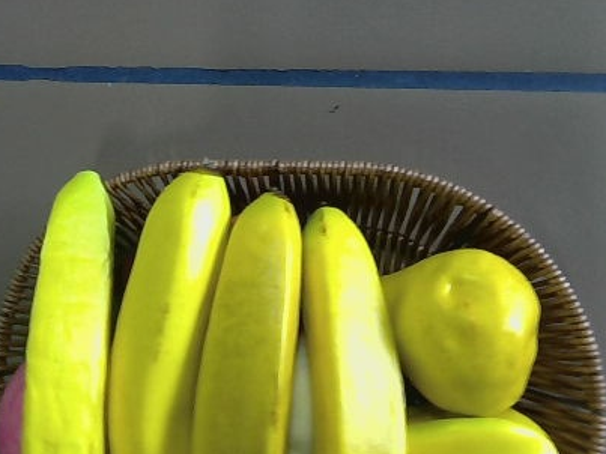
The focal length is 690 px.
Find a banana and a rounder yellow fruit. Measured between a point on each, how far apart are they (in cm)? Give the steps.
Banana: at (242, 394), depth: about 29.2 cm
Rounder yellow fruit: at (463, 308), depth: about 30.0 cm
Offset in the image plane: about 10.1 cm
Depth offset = 30.0 - 29.2 = 0.8 cm
Distance = sqrt(offset in the image plane^2 + depth offset^2) = sqrt(10.1^2 + 0.8^2) = 10.1 cm
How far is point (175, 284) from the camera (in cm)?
30.7
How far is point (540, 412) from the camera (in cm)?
34.6
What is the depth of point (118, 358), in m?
0.31
